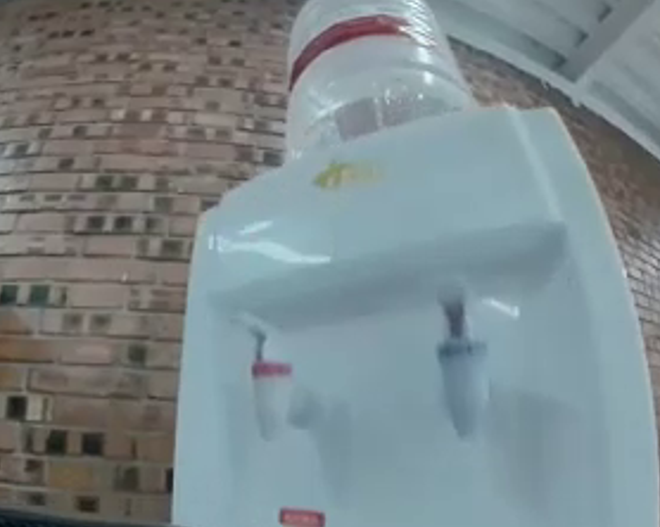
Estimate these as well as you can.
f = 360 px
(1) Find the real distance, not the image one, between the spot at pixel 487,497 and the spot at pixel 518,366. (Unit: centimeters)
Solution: The segment joining the spot at pixel 487,497 and the spot at pixel 518,366 has a length of 7.4 cm.
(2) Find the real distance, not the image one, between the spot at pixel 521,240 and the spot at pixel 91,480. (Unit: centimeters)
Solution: The segment joining the spot at pixel 521,240 and the spot at pixel 91,480 has a length of 69.5 cm.
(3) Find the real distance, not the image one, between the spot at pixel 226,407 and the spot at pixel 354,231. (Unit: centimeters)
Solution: The segment joining the spot at pixel 226,407 and the spot at pixel 354,231 has a length of 15.1 cm.
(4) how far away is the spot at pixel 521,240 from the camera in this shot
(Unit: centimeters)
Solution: The spot at pixel 521,240 has a depth from the camera of 19.5 cm.
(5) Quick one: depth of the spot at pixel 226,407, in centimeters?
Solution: The spot at pixel 226,407 lies at roughly 23.5 cm from the camera.
